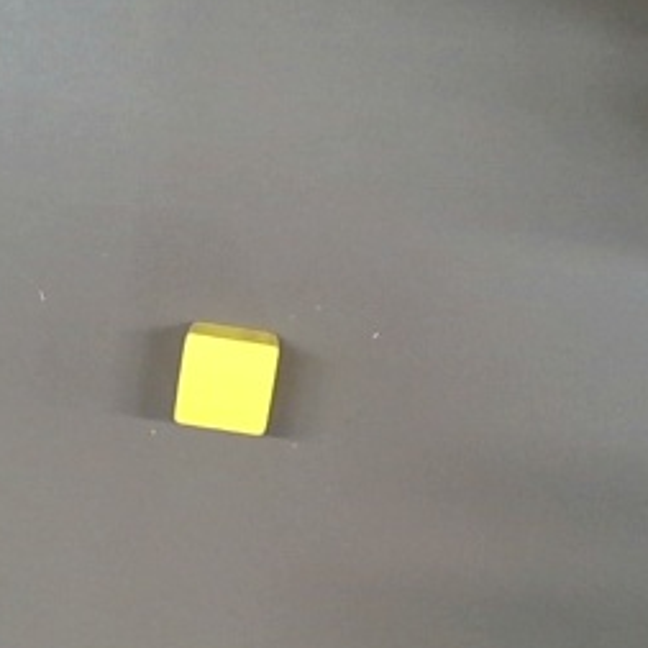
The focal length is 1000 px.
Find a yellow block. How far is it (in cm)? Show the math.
Position in the image: (226, 375)
Edge pixels: (219, 427), (235, 329)
Apparent size = √((235 − 219)² + (427 − 329)²) = 99 px
Physical size ≈ 5.2 cm
Depth = focal length × physical size / apparent size = 1000 × 5.2 / 99 = 52.5 cm
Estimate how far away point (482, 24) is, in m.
0.520
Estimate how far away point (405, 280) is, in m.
0.552
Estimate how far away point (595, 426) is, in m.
0.567
